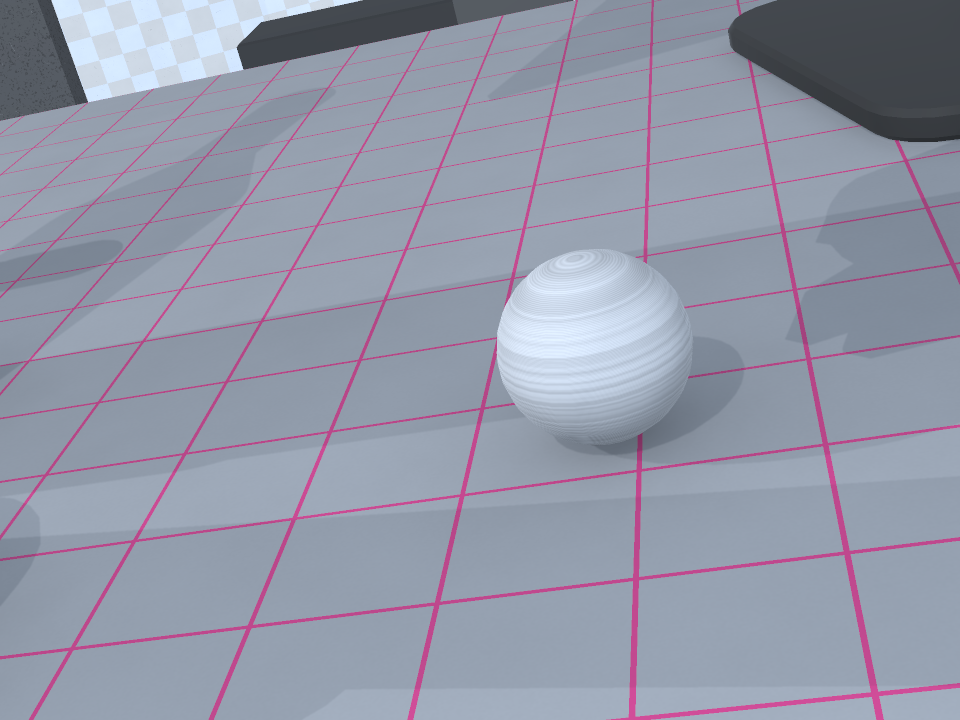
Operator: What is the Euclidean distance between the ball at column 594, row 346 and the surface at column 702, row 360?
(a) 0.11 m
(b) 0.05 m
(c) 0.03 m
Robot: b
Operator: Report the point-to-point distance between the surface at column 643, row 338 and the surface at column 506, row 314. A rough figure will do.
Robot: 0.03 m
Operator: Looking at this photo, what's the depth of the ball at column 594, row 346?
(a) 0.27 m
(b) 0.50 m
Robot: a
